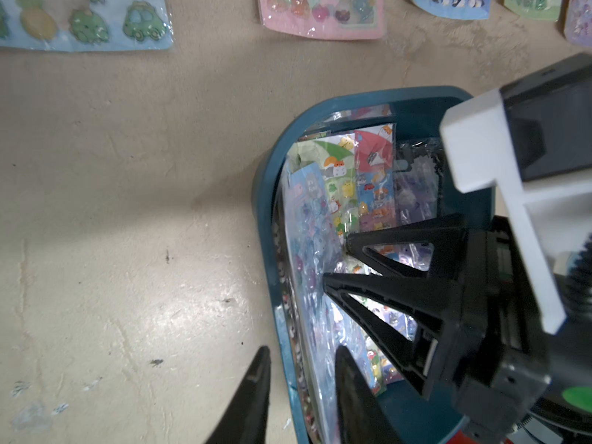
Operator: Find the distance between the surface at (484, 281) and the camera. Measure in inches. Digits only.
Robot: 4.7
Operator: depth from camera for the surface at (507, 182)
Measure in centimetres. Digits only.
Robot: 8.7
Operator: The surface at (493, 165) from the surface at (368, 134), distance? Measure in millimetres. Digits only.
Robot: 93
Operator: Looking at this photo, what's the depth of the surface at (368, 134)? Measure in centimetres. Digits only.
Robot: 17.0
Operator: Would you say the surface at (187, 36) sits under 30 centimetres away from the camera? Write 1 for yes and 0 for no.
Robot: 1
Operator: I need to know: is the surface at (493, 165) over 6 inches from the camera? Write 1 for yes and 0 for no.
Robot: 0
